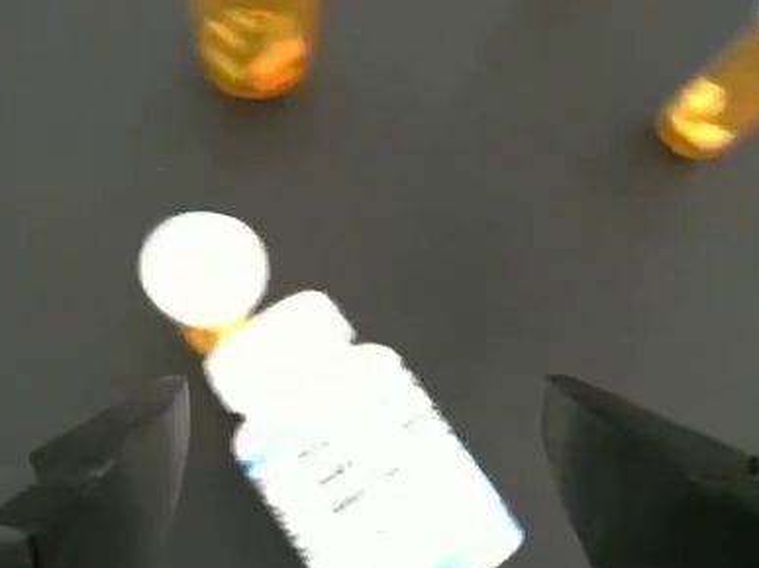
On a mirror-reversed display of this view, which side of the white medicine bottle located at <357, 465> would the small orange bottle located at <202, 275> show up on, left or right?
right
If a grasp were aimed at the exact centre of this view, on which side of the gripper would the small orange bottle located at <202, 275> be, left or right?
left
If the items were listed from top to bottom as they appear in the image, would the white medicine bottle located at <357, 465> come before the small orange bottle located at <202, 275>?
no
